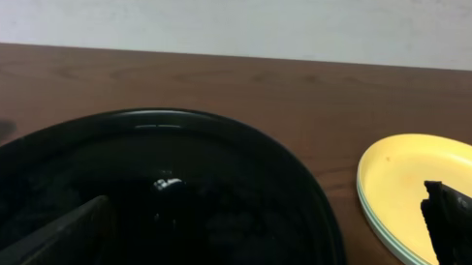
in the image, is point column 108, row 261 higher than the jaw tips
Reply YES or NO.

NO.

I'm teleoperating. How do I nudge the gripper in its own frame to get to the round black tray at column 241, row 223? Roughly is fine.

Travel 19 mm left, 148 mm down and 142 mm forward.

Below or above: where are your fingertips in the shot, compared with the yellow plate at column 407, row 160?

The fingertips appear below the yellow plate at column 407, row 160 in the shot.

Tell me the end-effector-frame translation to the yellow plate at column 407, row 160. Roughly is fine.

The hand-frame displacement from the fingertips to the yellow plate at column 407, row 160 is 170 mm right, 144 mm down and 236 mm forward.

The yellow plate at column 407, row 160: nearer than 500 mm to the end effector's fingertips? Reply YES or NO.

YES

